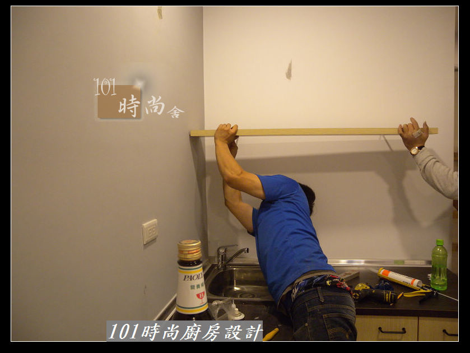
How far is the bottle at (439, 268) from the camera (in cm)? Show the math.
Opposite edges: (439, 239), (438, 291)
Physical size ≈ 23.9 cm
Size in pixels = √((439 - 438)² + (291 - 239)²) = 52 px
Focal length ≈ 380 px
Distance from the camera = focal length × physical size / size in pixels = 380 × 23.9 / 52 = 174.7 cm
